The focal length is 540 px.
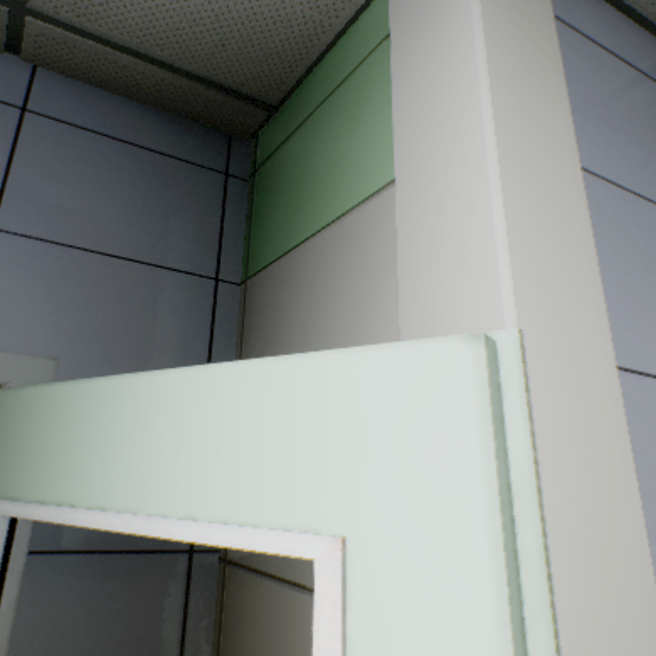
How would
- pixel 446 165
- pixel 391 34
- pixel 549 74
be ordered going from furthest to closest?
pixel 391 34 > pixel 549 74 > pixel 446 165

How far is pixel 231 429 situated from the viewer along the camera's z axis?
96 cm

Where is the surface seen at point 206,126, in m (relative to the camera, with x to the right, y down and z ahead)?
(-0.54, -0.88, 2.23)

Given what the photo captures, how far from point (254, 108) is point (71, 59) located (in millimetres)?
719

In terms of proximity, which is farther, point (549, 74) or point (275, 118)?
point (275, 118)

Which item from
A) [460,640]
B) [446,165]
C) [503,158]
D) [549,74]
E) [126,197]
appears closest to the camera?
[460,640]

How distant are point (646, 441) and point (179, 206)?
5.54 ft

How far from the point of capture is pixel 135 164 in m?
2.01

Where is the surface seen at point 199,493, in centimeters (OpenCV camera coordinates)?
(-23, 29, 96)

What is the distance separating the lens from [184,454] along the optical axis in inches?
39.6

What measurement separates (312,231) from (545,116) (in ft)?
2.48

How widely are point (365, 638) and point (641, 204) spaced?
1268 mm

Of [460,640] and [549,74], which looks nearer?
[460,640]

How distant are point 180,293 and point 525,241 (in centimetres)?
133

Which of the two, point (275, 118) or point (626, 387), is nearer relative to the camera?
point (626, 387)

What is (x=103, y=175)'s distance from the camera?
75.9 inches

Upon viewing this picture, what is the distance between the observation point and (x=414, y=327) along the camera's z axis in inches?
47.5

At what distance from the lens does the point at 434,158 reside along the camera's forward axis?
4.06 feet

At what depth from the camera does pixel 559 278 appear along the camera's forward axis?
111 centimetres

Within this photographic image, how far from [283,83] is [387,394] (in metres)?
1.58

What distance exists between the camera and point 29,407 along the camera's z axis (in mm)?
1322

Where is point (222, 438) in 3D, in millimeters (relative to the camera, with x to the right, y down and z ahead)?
(-192, 191, 967)

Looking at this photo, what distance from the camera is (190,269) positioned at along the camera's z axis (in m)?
2.05
